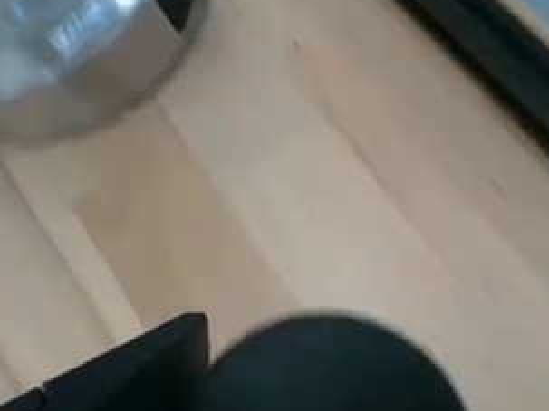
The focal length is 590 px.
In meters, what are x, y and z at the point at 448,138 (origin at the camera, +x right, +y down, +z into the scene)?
(0.063, -0.024, 0.207)

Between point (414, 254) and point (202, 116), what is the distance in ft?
0.32

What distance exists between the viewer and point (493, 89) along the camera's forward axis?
0.689 ft

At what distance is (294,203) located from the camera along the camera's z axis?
0.692 ft

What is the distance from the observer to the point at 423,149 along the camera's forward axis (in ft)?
0.68

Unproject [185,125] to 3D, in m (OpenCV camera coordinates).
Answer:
(-0.033, -0.030, 0.234)

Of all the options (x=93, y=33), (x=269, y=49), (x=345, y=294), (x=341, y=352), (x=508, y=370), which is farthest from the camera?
(x=269, y=49)

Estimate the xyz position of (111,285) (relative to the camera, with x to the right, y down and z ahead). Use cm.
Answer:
(-5.6, 2.8, 21.5)

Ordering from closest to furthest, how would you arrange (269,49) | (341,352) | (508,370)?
(341,352) < (508,370) < (269,49)

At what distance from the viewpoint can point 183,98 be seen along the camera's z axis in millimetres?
239

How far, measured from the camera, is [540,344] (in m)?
0.17

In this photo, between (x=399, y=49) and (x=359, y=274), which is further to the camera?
(x=399, y=49)

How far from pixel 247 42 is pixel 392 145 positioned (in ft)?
0.25

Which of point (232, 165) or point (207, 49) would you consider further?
point (207, 49)

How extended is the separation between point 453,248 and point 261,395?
0.12m

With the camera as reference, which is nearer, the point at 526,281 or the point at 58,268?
the point at 526,281

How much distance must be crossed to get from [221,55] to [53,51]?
61 millimetres

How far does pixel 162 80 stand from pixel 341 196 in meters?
0.09

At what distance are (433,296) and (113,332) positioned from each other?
0.11 metres

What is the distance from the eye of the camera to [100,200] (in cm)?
23.0

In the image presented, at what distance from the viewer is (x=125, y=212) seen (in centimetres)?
22.5

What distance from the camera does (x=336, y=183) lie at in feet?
0.69

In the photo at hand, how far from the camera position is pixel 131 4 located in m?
0.22
